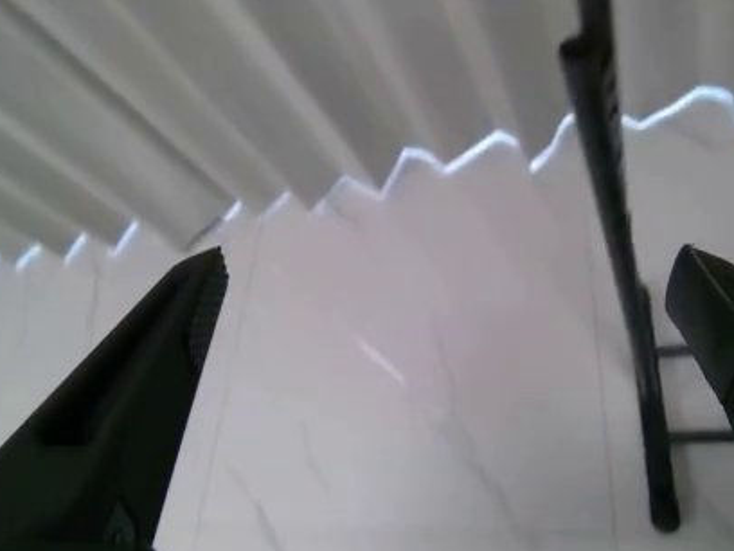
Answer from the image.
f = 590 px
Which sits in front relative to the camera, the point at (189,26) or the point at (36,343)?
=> the point at (189,26)
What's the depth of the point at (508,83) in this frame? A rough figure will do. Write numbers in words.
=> one hundred eleven centimetres
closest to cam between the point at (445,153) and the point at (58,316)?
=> the point at (445,153)
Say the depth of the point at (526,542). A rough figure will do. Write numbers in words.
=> ninety centimetres
